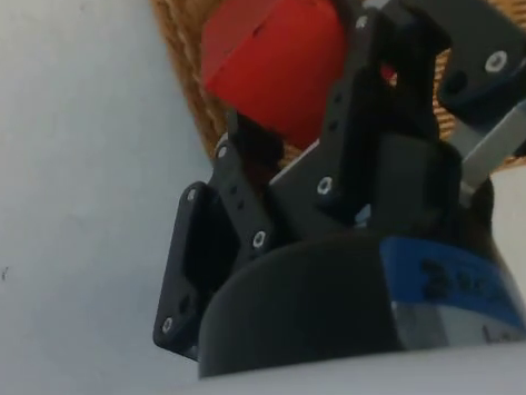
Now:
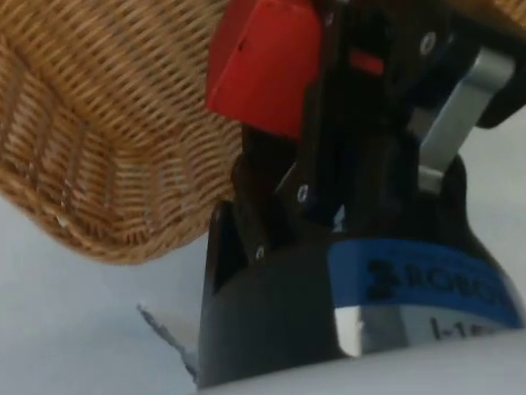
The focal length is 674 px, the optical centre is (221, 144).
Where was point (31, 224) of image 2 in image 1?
[156, 167]
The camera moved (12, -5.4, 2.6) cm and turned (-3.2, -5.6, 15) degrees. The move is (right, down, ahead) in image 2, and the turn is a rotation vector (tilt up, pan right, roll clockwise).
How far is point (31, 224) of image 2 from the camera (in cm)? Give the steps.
In image 1: (156, 167)
Lens distortion: small
Without the rotation = (156, 167) rotated by (3.2, 5.6, -15) degrees = (225, 137)
Parallax in x = 225 - 31 = 194 px
Pixels from centre = 225 - 221 = 4 px
Depth = (focal length * move right - pixels from centre * move ahead) / parallax = (674 * 12 - 4 * 2.6) / 194 = (8088 - 10.4) / 194 = 8077.6 / 194 = 41.6 cm
